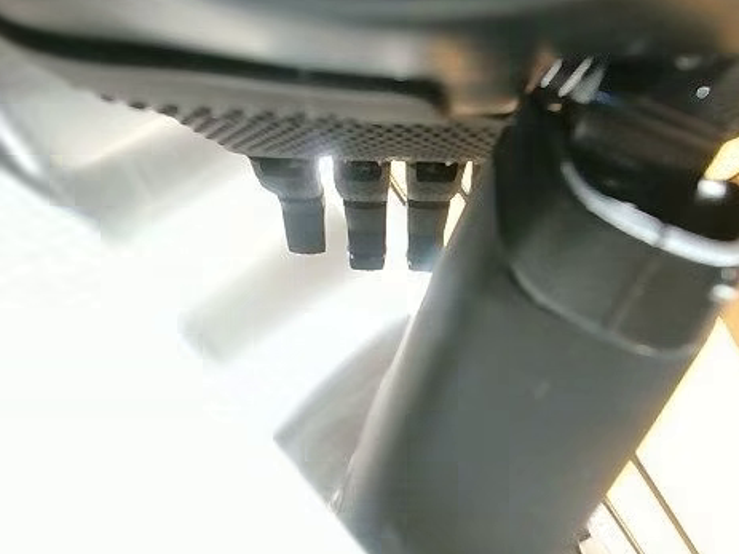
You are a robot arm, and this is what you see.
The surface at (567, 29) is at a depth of 42 mm.
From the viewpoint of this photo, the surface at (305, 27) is 48 mm away.
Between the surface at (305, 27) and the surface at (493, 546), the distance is 71 mm.
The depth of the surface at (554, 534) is 67 mm.
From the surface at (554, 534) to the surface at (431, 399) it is 29 mm.
